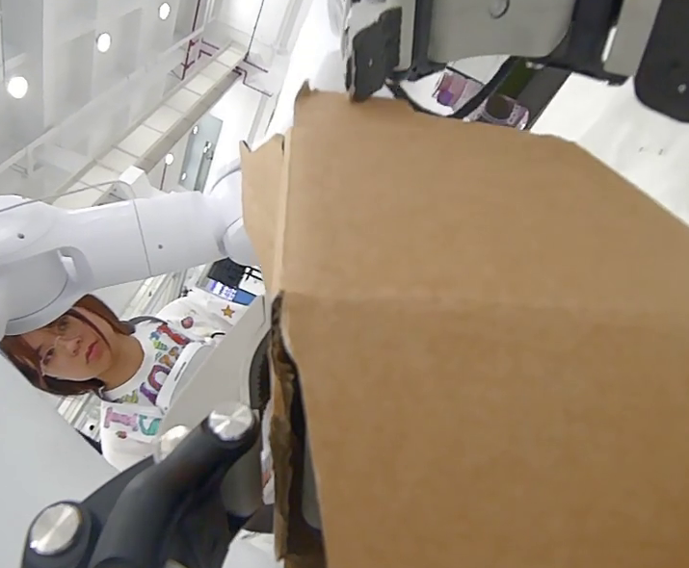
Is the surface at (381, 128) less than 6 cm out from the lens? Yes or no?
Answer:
no
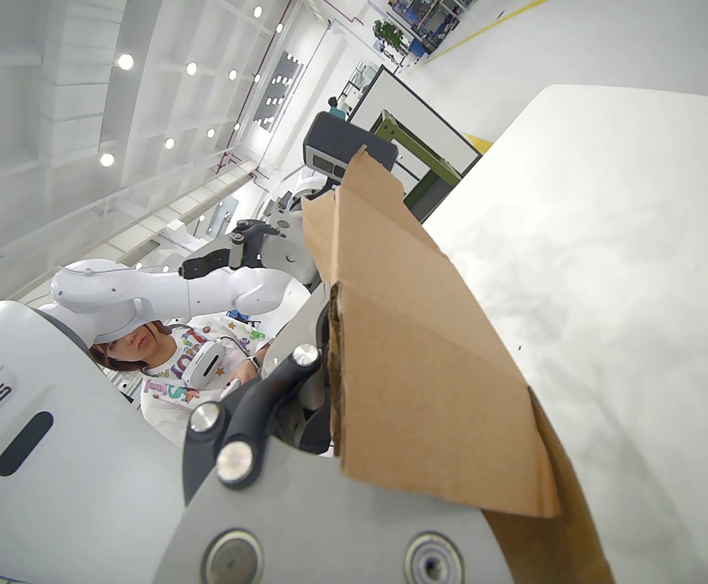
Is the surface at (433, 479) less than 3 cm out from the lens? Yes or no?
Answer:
no
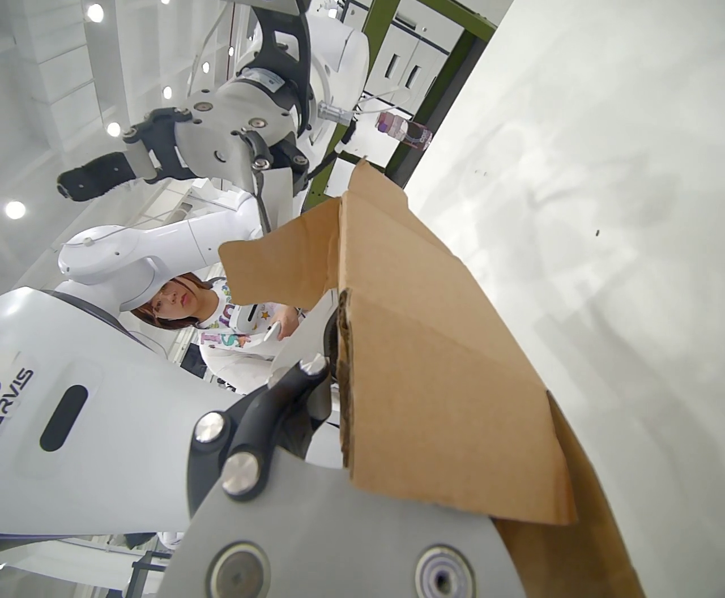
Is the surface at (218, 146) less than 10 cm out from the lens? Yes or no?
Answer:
no
